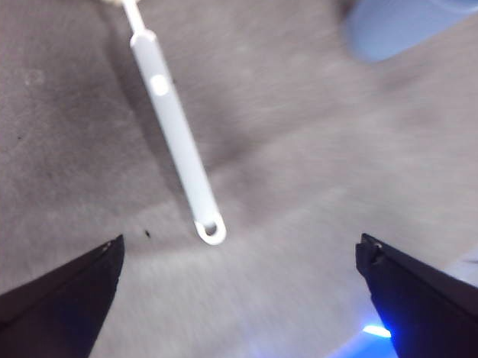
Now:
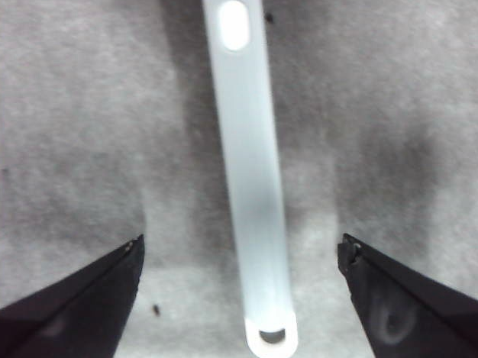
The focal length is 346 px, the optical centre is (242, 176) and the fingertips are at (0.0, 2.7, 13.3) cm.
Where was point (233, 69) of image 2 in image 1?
[163, 104]
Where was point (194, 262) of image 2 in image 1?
[162, 202]
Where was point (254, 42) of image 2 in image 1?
[170, 91]
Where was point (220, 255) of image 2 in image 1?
[175, 194]
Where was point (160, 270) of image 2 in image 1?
[145, 210]
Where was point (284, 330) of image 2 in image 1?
[217, 225]
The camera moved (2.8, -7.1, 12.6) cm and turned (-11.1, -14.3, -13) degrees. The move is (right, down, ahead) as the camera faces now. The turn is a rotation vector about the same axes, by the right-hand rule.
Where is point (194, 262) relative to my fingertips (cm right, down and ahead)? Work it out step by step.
In image 1: (162, 202)
Lens distortion: small
Without the rotation = (162, 202) rotated by (11.1, 14.3, 13) degrees = (253, 126)
Shift in y = 126 - 262 = -136 px
Pixels from centre = 126 - 176 = -50 px
Depth = (focal length · move down - pixels from centre · move ahead) / shift = (346 · (-7.1) - (-50) · 12.6) / (-136) = (-2456.6 - (-630)) / (-136) = -1826.6 / (-136) = 13.4 cm
Right of the camera = (x - centre x) · depth / focal length = (194 - 242) · 13.4 / 346 = -1.9 cm
Down from the camera = (y - centre y) · depth / focal length = (262 - 176) · 13.4 / 346 = 3.3 cm
Offset = (right, down, depth) - fingertips = (-1.9, 3.3, 13.4) - (0.0, 2.7, 13.3) = (-1.9, 0.6, 0.1) cm
Would the fingertips close on that exact spot? yes
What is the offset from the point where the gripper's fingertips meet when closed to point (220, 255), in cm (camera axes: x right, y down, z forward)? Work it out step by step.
In image 1: (175, 194)
Lens distortion: small
Without the rotation = (175, 194) rotated by (11.1, 14.3, 13) degrees = (267, 121)
Shift in y = 121 - 255 = -134 px
Pixels from centre = 121 - 176 = -55 px
Depth = (focal length · move down - pixels from centre · move ahead) / shift = (346 · (-7.1) - (-55) · 12.6) / (-134) = (-2456.6 - (-693)) / (-134) = -1763.6 / (-134) = 13.2 cm
Right of the camera = (x - centre x) · depth / focal length = (220 - 242) · 13.2 / 346 = -0.8 cm
Down from the camera = (y - centre y) · depth / focal length = (255 - 176) · 13.2 / 346 = 3.0 cm
Offset = (right, down, depth) - fingertips = (-0.8, 3.0, 13.2) - (0.0, 2.7, 13.3) = (-0.8, 0.3, -0.1) cm
Would the fingertips close on that exact spot? yes
